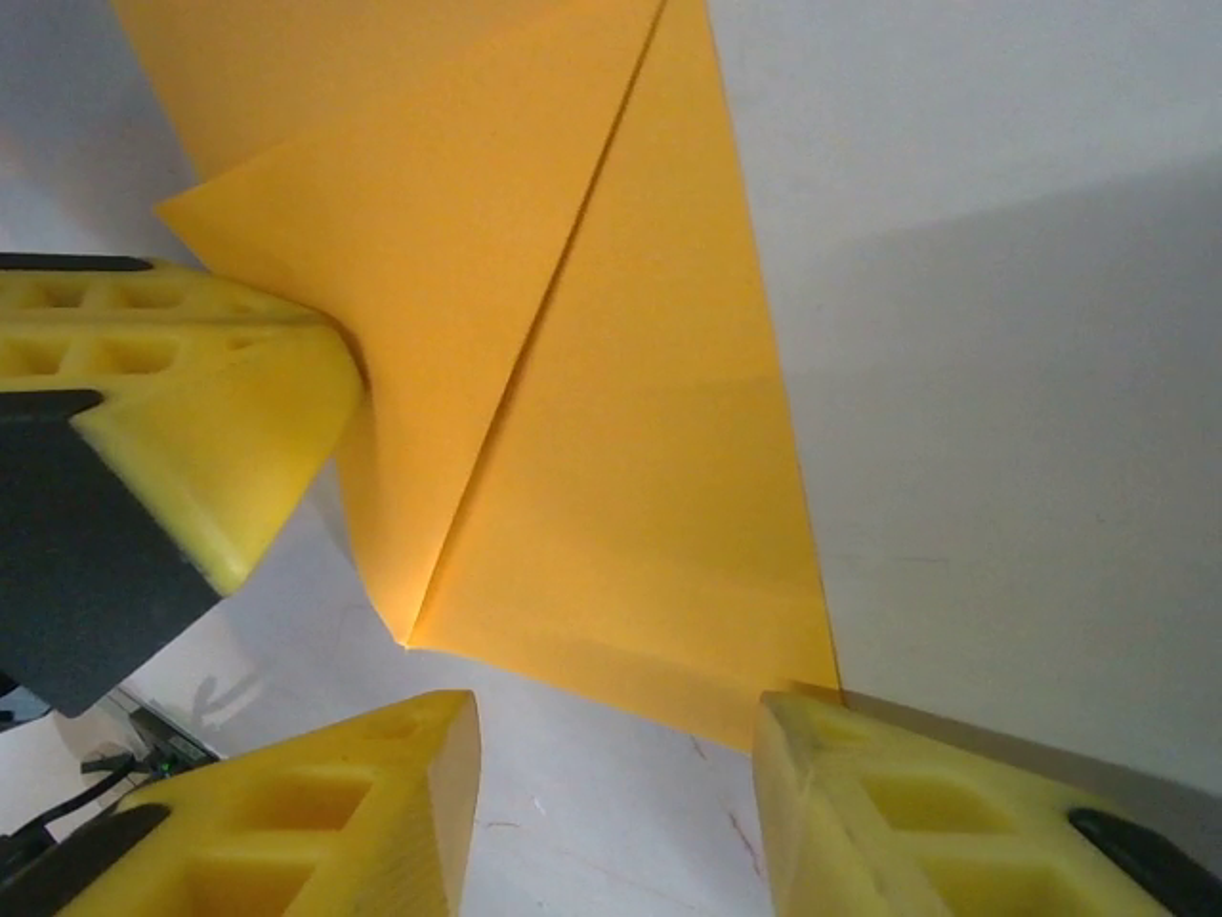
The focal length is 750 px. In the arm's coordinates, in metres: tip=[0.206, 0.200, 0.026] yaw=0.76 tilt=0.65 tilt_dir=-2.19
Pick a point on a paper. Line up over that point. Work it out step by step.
Paper: pixel (575, 501)
Spot straight below the gripper: (689, 647)
Error right in the image ≈ -0.019 m
Error up in the image ≈ 0.016 m
Image right, in the arm's axes = (cos(yaw), sin(yaw)) = (cos(0.76), sin(0.76)) = (0.725, 0.689)
Image up, in the arm's axes = (-sin(yaw), cos(yaw)) = (-0.689, 0.725)
Move = error right × image right + error up × image up = -0.019 × (0.725, 0.689) + 0.016 × (-0.689, 0.725) = (-0.025, -0.001) m
Target = tip + move = (0.206, 0.200) + (-0.025, -0.001) = (0.181, 0.199) m
Distance to move = √((-0.025)² + (-0.001)²) = 0.025 m
Lined up before moving (within 0.02 m)? 0.025 ≥ 0.02, so no
